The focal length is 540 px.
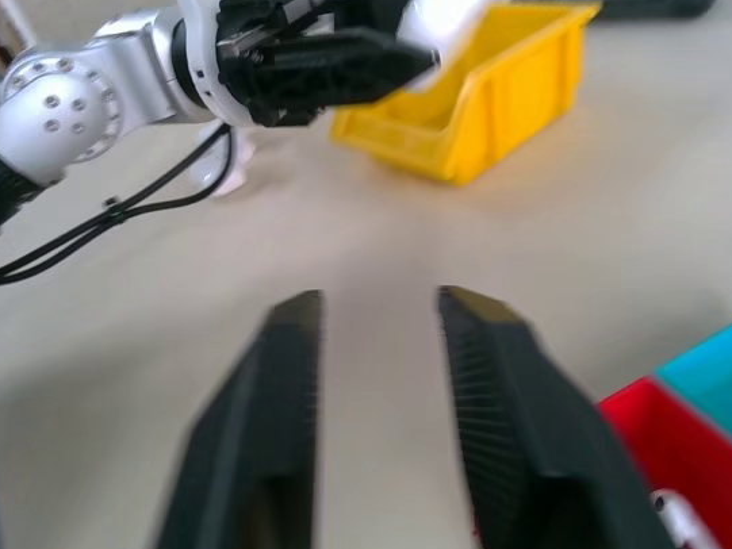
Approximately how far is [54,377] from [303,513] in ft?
0.992

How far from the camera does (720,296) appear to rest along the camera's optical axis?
0.857ft

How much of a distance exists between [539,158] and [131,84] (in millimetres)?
282

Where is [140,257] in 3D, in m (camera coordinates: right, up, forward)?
(-0.166, 0.013, 0.387)

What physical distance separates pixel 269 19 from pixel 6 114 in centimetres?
13.6

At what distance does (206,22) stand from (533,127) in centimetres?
26.4

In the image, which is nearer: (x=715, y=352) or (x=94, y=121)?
(x=715, y=352)

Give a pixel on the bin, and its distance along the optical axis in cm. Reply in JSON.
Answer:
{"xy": [497, 104], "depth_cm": 36.0}

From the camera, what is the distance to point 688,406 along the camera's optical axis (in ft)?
0.602

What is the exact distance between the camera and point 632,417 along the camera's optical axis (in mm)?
202

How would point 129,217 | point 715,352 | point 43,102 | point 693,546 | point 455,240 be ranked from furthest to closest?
point 129,217, point 455,240, point 43,102, point 715,352, point 693,546

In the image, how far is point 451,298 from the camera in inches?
3.70

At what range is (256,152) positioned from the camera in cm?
49.4

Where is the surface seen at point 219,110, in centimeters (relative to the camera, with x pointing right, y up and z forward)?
(-7.2, 8.1, 25.9)

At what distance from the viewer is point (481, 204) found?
0.366m

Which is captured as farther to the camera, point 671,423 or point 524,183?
point 524,183

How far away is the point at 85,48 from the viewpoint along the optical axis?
0.848 feet

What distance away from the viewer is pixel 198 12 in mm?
234
